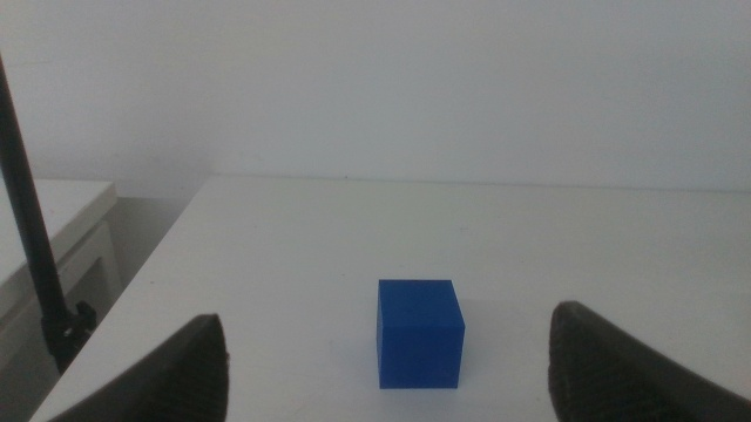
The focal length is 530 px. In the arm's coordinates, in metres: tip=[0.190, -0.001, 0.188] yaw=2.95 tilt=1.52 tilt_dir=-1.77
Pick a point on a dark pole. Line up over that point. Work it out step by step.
Dark pole: pixel (29, 223)
Where the gripper would land: below the picture
Error right in the picture ≈ -0.282 m
Error up in the picture ≈ 0.306 m
Picture right, in the arm's axes = (cos(yaw), sin(yaw)) = (cos(2.95), sin(2.95)) = (-0.982, 0.190)
Picture up, in the arm's axes = (-sin(yaw), cos(yaw)) = (-0.190, -0.982)
Move = error right × picture right + error up × picture up = -0.282 × (-0.982, 0.190) + 0.306 × (-0.190, -0.982) = (0.219, -0.354) m
Goal = tip + move = (0.190, -0.001) + (0.219, -0.354) = (0.409, -0.355) m
Length of the move = √(0.219² + (-0.354)²) = 0.416 m
Lined up before the move (within 0.02 m)? 0.416 ≥ 0.02, so no
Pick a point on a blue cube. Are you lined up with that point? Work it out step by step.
Blue cube: pixel (419, 332)
Where the gripper would land: below the picture
Error right in the picture ≈ 0.026 m
Error up in the picture ≈ 0.164 m
Picture right, in the arm's axes = (cos(yaw), sin(yaw)) = (cos(2.95), sin(2.95)) = (-0.982, 0.190)
Picture up, in the arm's axes = (-sin(yaw), cos(yaw)) = (-0.190, -0.982)
Move = error right × picture right + error up × picture up = 0.026 × (-0.982, 0.190) + 0.164 × (-0.190, -0.982) = (-0.057, -0.156) m
Goal = tip + move = (0.190, -0.001) + (-0.057, -0.156) = (0.133, -0.157) m
Length of the move = √((-0.057)² + (-0.156)²) = 0.166 m
Lined up (within 0.02 m)? 0.166 ≥ 0.02, so no
